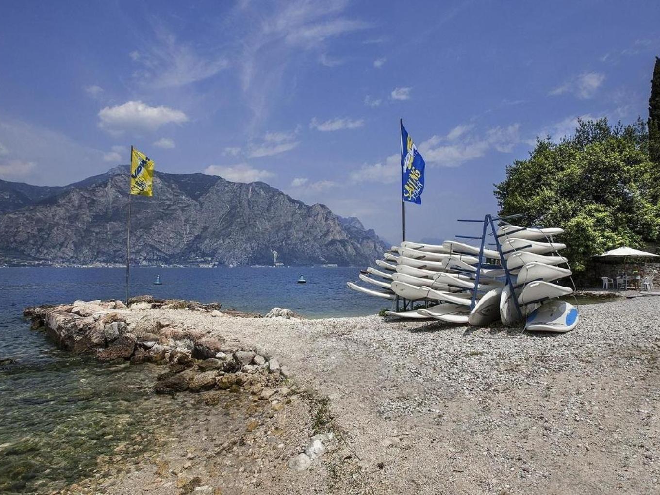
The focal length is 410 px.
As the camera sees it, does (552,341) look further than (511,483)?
Yes

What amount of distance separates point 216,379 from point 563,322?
33.6 feet

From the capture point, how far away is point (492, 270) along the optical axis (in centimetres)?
1609

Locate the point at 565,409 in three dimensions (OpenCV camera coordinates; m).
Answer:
(4.09, 2.81, 6.87)

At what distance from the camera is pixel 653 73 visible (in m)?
39.2

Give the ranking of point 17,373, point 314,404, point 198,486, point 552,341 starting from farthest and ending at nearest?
point 17,373 > point 552,341 > point 314,404 > point 198,486

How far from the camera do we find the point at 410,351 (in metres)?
12.0

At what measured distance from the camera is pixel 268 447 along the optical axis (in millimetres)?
7526

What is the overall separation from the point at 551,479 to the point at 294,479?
358cm

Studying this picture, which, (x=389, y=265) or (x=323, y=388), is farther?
(x=389, y=265)

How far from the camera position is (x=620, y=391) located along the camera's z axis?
722cm

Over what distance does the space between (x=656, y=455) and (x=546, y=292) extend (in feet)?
25.5

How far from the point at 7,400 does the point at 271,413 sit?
25.8 feet

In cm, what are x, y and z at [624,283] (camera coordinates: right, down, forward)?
(1722, 210, 2294)

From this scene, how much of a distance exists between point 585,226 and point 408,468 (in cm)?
2293

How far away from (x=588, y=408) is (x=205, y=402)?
333 inches

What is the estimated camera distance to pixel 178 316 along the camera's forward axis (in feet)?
68.2

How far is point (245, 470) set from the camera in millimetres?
6802

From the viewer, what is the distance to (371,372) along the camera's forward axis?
1051cm

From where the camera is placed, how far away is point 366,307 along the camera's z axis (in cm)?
3349

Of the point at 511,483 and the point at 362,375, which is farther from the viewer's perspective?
the point at 362,375

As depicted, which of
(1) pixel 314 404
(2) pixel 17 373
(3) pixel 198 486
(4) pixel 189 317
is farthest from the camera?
(4) pixel 189 317

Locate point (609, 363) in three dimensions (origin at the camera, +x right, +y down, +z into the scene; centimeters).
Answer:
(613, 255, 863)
